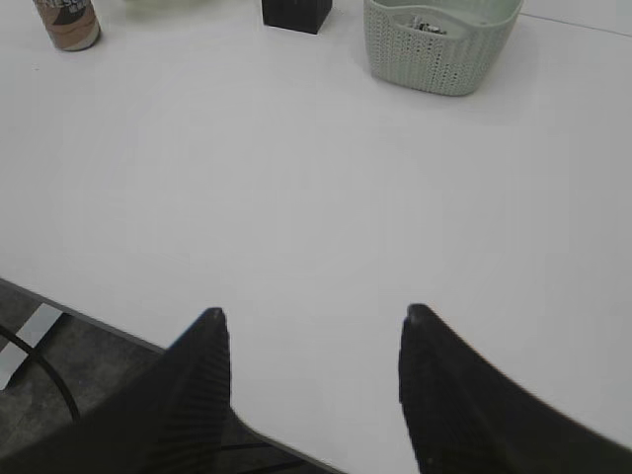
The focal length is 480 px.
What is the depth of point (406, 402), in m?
0.114
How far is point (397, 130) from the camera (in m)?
0.495
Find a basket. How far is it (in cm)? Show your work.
Location: (434, 55)
Opposite edges: (365, 48), (503, 48)
Size in pixels = 503 - 365 = 138 px
Physical size ≈ 13.8 cm
Depth = focal length * physical size / size in pixels = 480 * 13.8 / 138 = 48.0 cm
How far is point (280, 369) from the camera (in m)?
0.344
